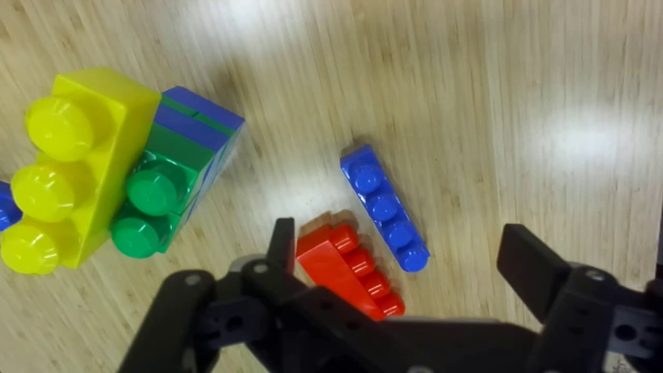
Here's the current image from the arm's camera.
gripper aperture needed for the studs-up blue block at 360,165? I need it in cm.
2.8 cm or so.
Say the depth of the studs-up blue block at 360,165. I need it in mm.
Around 323 mm.
